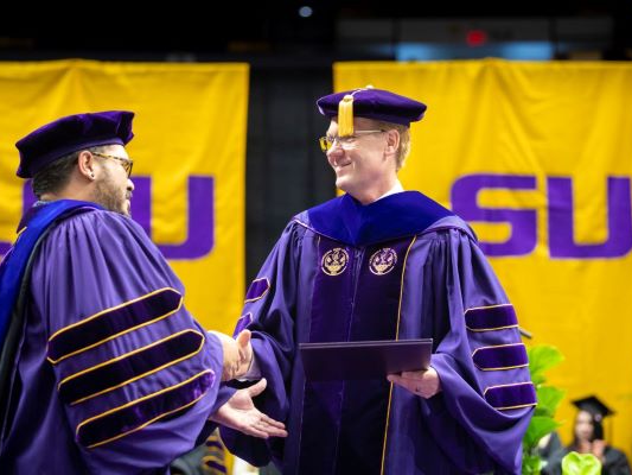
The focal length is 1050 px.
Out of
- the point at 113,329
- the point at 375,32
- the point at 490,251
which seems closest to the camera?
the point at 113,329

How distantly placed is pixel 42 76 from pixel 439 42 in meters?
3.83

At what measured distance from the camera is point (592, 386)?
8387 millimetres

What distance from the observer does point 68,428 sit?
2.97m

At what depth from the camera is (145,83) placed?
828 centimetres

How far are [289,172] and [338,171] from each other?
4.64 metres

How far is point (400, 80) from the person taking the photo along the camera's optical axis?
326 inches

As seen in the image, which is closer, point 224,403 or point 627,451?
point 224,403

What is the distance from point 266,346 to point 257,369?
100 mm

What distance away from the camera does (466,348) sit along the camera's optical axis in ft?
11.7

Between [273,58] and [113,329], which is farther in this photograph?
[273,58]

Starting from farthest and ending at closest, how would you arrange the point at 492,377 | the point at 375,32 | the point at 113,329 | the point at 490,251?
the point at 375,32, the point at 490,251, the point at 492,377, the point at 113,329

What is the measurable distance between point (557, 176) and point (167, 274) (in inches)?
226

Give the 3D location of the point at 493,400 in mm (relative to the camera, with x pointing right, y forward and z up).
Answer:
(608, 3585, -557)

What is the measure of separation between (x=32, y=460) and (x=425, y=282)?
4.84 feet

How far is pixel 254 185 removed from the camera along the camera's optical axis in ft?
27.8

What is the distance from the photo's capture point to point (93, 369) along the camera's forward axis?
2.93m

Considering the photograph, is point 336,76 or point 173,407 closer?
point 173,407

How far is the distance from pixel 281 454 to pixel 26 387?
1190 mm

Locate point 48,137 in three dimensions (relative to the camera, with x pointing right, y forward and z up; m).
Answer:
(-0.83, 3.24, 0.31)

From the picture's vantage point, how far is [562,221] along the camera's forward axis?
840 cm

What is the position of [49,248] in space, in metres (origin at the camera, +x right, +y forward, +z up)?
(-0.78, 3.07, -0.03)

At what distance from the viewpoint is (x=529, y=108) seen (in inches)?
328
